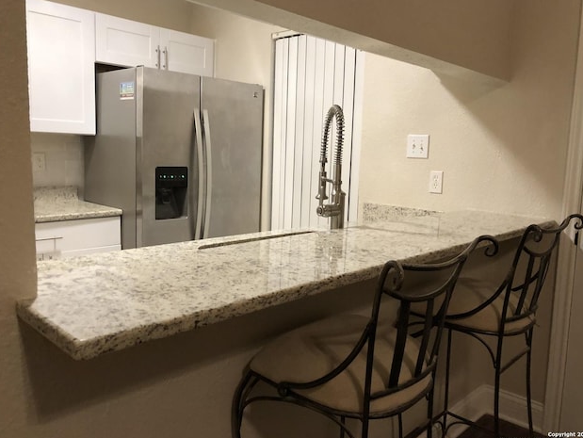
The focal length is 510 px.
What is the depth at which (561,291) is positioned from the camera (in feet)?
7.55

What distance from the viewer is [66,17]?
2965 millimetres

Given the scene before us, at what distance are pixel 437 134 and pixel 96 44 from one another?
82.4 inches

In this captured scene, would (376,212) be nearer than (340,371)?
No

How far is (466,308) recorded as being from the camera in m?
1.75

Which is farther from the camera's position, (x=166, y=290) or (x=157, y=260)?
(x=157, y=260)

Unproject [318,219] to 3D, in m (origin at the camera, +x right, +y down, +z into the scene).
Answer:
(0.18, 0.00, 3.41)

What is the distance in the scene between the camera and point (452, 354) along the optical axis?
7.52 ft

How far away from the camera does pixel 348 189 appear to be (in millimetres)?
3180

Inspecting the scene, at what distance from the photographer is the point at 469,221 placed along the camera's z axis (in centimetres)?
213

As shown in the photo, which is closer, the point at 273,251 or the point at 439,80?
the point at 273,251

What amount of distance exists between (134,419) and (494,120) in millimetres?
2043

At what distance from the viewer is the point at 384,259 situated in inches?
53.9

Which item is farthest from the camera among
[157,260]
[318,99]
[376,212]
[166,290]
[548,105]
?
[318,99]

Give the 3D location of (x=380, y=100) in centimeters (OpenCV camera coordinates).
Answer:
(48, -64, 275)

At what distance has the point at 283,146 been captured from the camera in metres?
3.57

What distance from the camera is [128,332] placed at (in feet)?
2.64

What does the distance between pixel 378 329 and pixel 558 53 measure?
5.15 feet

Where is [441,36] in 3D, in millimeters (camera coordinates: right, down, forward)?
(553, -675, 1887)

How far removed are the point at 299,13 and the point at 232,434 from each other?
112 cm

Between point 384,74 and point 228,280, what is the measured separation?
76.7 inches

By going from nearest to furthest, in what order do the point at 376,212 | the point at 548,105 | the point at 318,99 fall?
1. the point at 548,105
2. the point at 376,212
3. the point at 318,99

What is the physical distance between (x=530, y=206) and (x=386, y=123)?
2.74ft
